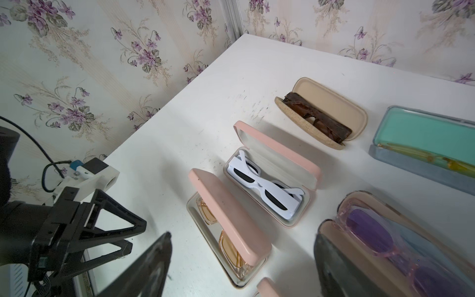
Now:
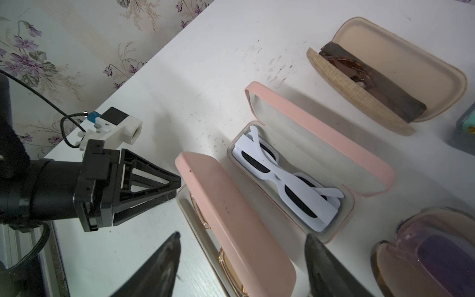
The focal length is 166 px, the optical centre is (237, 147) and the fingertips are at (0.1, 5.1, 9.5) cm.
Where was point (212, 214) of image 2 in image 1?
[219, 210]
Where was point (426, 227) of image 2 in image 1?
[352, 205]
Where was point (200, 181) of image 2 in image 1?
[207, 188]
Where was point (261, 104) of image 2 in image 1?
[246, 135]
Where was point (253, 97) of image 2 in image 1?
[240, 131]
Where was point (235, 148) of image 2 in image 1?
[229, 166]
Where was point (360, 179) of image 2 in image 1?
[310, 180]
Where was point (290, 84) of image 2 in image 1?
[267, 120]
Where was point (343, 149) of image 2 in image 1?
[297, 161]
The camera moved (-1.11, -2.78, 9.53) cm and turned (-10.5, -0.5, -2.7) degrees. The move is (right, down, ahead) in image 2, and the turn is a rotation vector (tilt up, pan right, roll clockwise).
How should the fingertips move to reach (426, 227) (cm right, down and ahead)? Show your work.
Same point in image 1: (352, 205)
Lens distortion: small
With the camera's turn undone = (352, 205) rotated by (10.5, 0.5, 2.7) degrees = (347, 178)
Parallax in x = 347 − 426 = -79 px
Pixels from centre = 347 − 237 = 110 px
Depth = (focal length × move right − pixels from centre × move ahead) ÷ parallax = (166 × (-1.11) − 110 × 9.53) ÷ (-79) = (-184.26 − 1048.3) ÷ (-79) = -1232.56 ÷ (-79) = 15.6 cm
Right of the camera ≈ 17.8 cm
Down from the camera ≈ 7.0 cm
From the fingertips = (right, down, depth) − fingertips = (17.8, 7.0, 15.6) − (0.1, 5.1, 9.5) = (17.7, 1.9, 6.1) cm
Between the fingers? no
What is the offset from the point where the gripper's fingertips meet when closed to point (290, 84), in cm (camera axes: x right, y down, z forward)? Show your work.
Same point in image 1: (267, 120)
Lens distortion: small
With the camera's turn undone = (267, 120) rotated by (10.5, 0.5, 2.7) degrees = (272, 89)
Parallax in x = 272 − 290 = -18 px
Pixels from centre = 272 − 237 = 35 px
Depth = (focal length × move right − pixels from centre × move ahead) ÷ parallax = (166 × (-1.11) − 35 × 9.53) ÷ (-18) = (-184.26 − 333.55) ÷ (-18) = -517.81 ÷ (-18) = 28.8 cm
Right of the camera ≈ 9.1 cm
Down from the camera ≈ -10.3 cm
From the fingertips = (right, down, depth) − fingertips = (9.1, -10.3, 28.8) − (0.1, 5.1, 9.5) = (9.0, -15.4, 19.3) cm
Between the fingers? no
